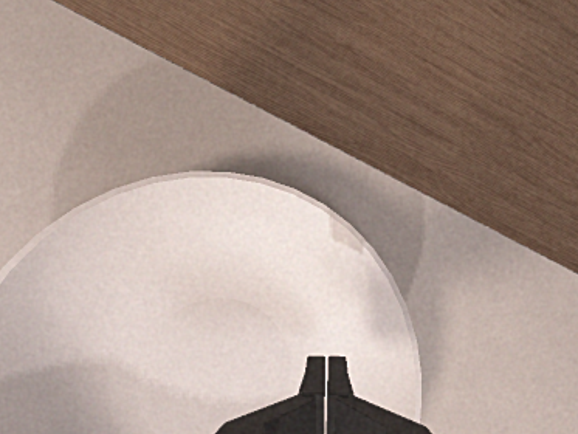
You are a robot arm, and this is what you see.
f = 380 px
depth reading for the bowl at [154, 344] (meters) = 0.20
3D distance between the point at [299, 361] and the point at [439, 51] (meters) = 1.20
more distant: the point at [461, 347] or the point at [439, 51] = point at [439, 51]
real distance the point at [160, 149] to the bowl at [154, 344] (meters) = 0.11
